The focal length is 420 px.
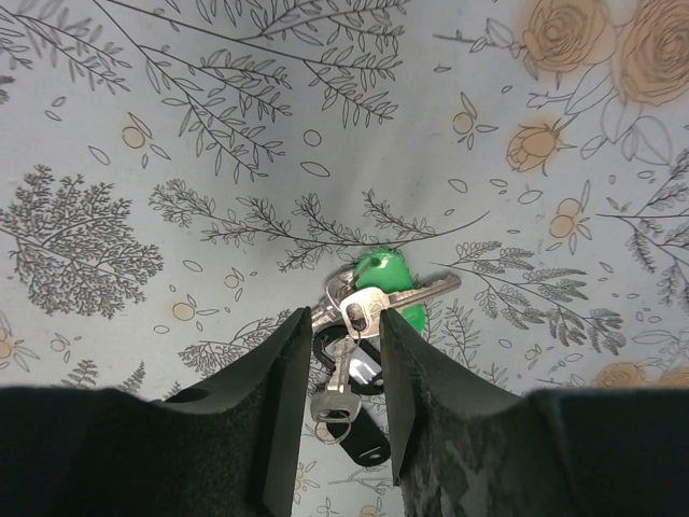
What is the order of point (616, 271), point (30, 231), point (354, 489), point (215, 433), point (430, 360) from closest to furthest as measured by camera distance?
point (215, 433)
point (430, 360)
point (30, 231)
point (616, 271)
point (354, 489)

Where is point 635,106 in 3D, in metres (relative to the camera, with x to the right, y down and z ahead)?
(0.108, -0.059, 0.157)

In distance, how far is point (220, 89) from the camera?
5.57 inches

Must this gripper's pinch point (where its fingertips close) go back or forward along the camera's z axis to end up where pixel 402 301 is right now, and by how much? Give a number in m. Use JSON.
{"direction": "forward", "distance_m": 0.030}

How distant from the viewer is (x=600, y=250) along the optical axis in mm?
183

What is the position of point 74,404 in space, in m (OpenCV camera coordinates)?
(-0.022, 0.011, 0.033)

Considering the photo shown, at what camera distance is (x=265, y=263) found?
0.562ft

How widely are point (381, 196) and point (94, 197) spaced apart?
10.7 cm

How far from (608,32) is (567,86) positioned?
0.02 metres

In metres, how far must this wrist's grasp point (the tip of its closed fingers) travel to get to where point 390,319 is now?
0.03

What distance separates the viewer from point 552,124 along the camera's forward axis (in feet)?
0.51

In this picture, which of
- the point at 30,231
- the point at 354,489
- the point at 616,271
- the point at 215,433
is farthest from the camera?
the point at 354,489

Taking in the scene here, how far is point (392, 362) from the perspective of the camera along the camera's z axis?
10.5 centimetres

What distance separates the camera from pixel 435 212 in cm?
16.8

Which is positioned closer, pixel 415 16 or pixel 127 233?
pixel 415 16

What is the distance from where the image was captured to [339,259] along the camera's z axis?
6.83 inches

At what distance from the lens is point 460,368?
91 millimetres

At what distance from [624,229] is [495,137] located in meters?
0.08

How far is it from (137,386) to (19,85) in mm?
128

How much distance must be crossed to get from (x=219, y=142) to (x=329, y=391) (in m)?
0.12

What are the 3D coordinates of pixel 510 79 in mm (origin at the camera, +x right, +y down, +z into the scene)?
(58, -65, 148)

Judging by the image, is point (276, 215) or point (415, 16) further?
point (276, 215)

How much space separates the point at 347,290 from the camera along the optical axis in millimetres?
178

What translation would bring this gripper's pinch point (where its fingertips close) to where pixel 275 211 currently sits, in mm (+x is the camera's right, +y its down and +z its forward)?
(-27, -38, 13)

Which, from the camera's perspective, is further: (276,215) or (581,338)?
(581,338)

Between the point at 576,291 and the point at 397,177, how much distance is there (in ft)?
0.34

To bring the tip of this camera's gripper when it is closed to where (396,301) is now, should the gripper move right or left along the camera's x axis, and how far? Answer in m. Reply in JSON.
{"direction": "right", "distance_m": 0.021}
